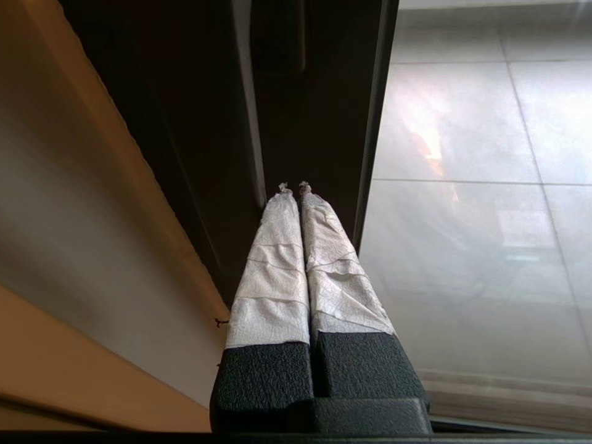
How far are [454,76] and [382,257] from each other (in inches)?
31.20

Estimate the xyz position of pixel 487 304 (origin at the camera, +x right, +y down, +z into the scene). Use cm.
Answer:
(50.2, 21.8, 111.0)

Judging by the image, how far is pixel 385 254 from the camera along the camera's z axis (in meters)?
1.211

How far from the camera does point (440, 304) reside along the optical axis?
112.5 cm

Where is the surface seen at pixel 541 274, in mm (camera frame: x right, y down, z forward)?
(652, 140, 1137)

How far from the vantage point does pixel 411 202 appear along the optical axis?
1.279m

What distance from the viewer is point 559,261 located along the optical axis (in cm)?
115.2

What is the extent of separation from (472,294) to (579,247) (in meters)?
0.328

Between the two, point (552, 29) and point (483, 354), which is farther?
point (552, 29)

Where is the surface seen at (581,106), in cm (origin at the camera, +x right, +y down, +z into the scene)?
(94.1, -38.3, 142.5)

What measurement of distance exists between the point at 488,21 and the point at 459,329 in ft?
4.050

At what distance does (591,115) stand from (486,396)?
3.248 feet

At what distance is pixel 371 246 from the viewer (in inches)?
48.21

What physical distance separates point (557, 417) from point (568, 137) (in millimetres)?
857

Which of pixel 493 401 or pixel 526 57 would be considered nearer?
pixel 493 401

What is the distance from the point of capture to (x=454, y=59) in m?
1.582

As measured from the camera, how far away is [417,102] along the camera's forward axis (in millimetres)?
1485

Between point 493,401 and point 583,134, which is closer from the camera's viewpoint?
point 493,401

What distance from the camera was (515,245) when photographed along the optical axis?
3.884 ft

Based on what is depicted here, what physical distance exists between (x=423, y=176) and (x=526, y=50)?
707 millimetres

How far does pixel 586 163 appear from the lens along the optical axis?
130.8 cm
